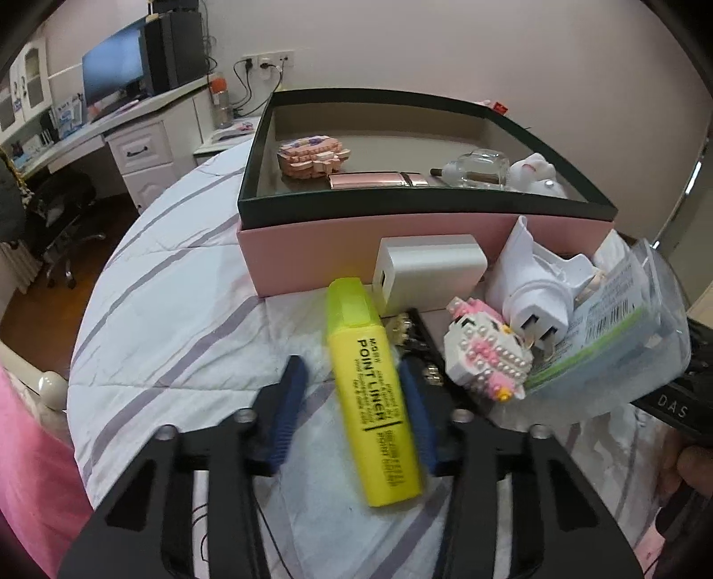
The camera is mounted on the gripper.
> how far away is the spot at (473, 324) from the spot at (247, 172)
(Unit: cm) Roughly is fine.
12 centimeters
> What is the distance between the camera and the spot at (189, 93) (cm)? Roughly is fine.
73 centimeters
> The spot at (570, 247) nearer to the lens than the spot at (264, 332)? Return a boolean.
false
